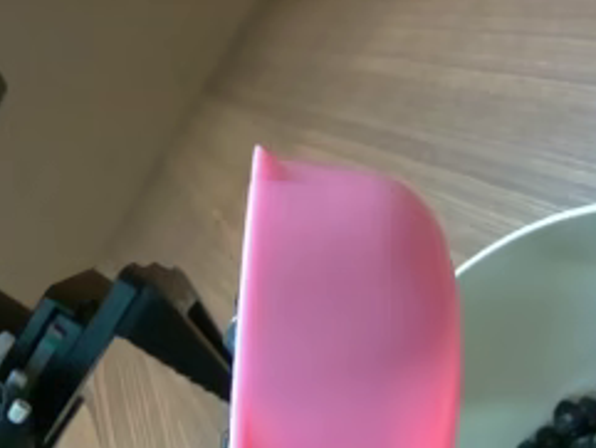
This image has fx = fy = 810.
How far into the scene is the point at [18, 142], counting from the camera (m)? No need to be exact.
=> Somewhere near 0.87 m.
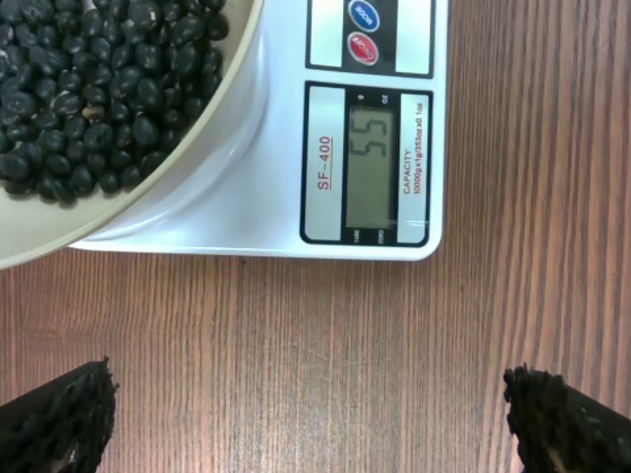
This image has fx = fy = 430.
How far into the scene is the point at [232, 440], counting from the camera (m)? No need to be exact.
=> Somewhere near 0.20 m.
